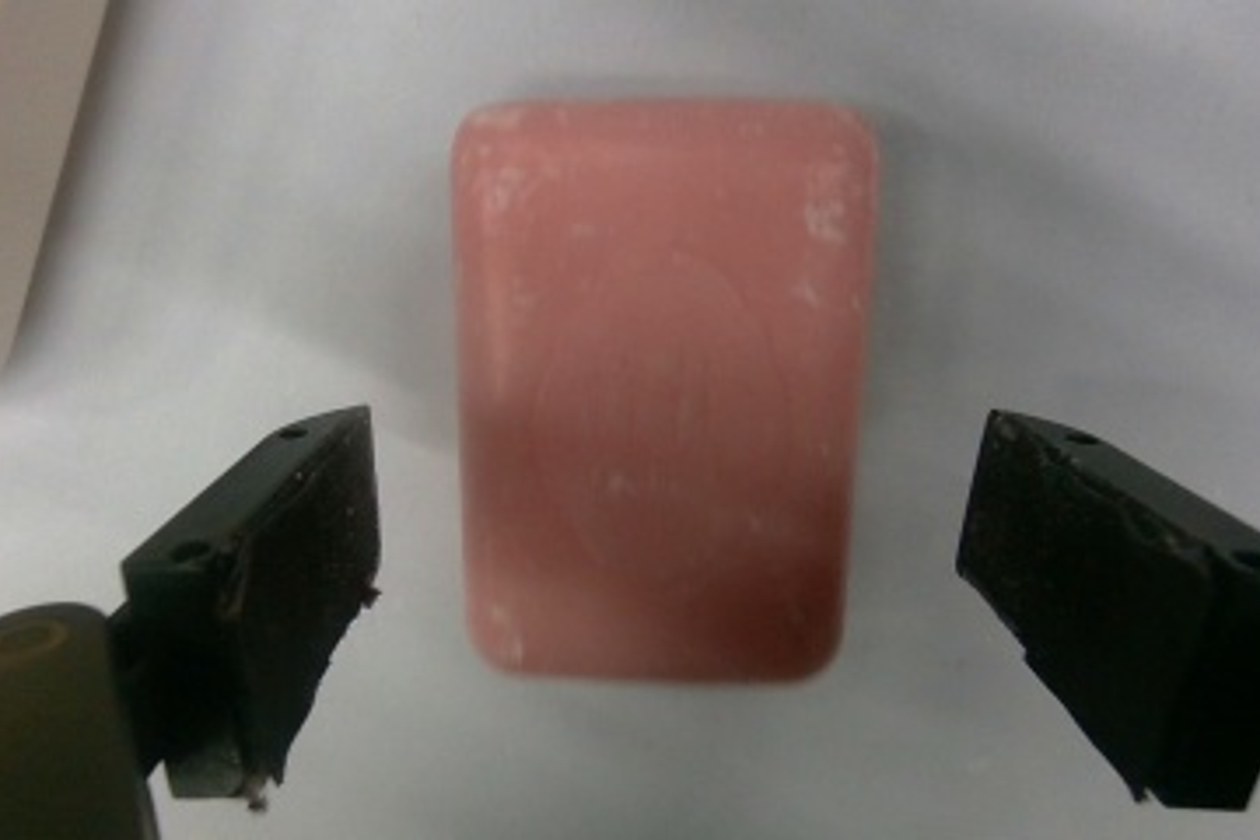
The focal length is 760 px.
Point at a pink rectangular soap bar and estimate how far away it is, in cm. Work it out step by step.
Pixel: (659, 376)
Endpoints: (665, 99), (665, 680)
Size in pixels = 680 - 99 = 581 px
True size ≈ 7.4 cm
Depth = focal length · true size / size in pixels = 760 · 7.4 / 581 = 9.7 cm
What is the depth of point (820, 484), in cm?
9.7
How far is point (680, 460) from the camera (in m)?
0.096
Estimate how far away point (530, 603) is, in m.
0.102
